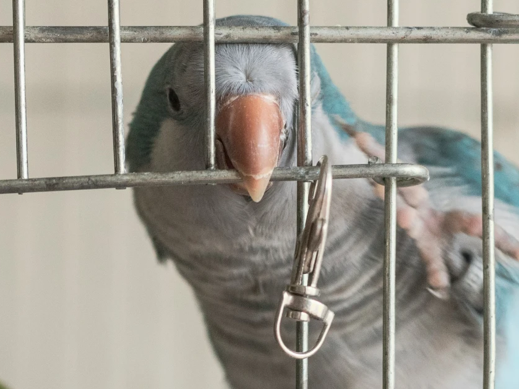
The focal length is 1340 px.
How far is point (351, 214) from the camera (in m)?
0.37
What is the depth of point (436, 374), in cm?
39.6
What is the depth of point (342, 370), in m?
0.39
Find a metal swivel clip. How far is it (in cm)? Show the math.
Position in the image: (309, 269)
Opposite edges: (296, 358), (325, 159)
Size in pixels = sqrt((325 - 296)^2 + (358 - 159)^2) = 201 px
Real size ≈ 4.0 cm
Distance = focal length * real size / size in pixels = 1340 * 4.0 / 201 = 26.7 cm
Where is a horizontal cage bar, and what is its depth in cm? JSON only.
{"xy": [47, 187], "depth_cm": 27.1}
